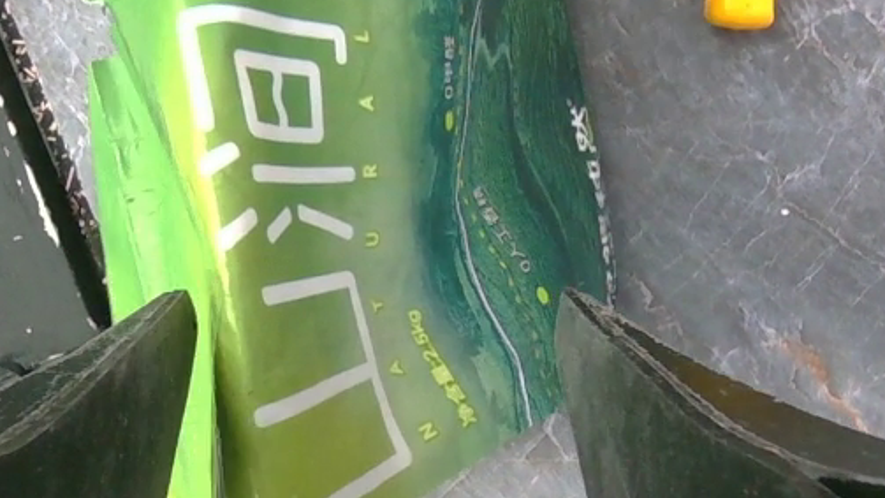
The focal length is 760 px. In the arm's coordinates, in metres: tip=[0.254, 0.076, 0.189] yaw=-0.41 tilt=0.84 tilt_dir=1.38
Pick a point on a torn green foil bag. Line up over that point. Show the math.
Torn green foil bag: pixel (342, 139)
Going straight down, the gripper lands at: (373, 311)
Error right in the picture ≈ -0.006 m
Error up in the picture ≈ 0.034 m
Picture right, in the arm's axes = (cos(yaw), sin(yaw)) = (cos(-0.41), sin(-0.41)) = (0.917, -0.399)
Picture up, in the arm's axes = (-sin(yaw), cos(yaw)) = (0.399, 0.917)
Move = error right · picture right + error up · picture up = -0.006 · (0.917, -0.399) + 0.034 · (0.399, 0.917) = (0.008, 0.034) m
New position = tip + move = (0.254, 0.076) + (0.008, 0.034) = (0.262, 0.110) m
Length of the move = √(0.008² + 0.034²) = 0.035 m
Already lined up (within 0.02 m)? 0.035 ≥ 0.02, so no
